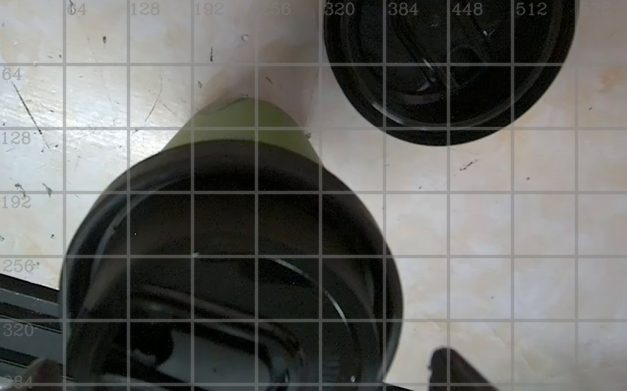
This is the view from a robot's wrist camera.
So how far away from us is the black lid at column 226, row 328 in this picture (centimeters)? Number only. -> 10.1
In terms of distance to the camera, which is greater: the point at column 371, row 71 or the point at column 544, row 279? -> point at column 544, row 279
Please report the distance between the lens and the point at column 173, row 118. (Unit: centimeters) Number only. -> 20.4
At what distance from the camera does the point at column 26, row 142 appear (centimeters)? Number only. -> 19.8
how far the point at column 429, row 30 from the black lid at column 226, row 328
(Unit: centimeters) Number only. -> 14.2
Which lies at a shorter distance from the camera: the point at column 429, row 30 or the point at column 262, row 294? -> point at column 262, row 294
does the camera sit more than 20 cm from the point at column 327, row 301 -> no
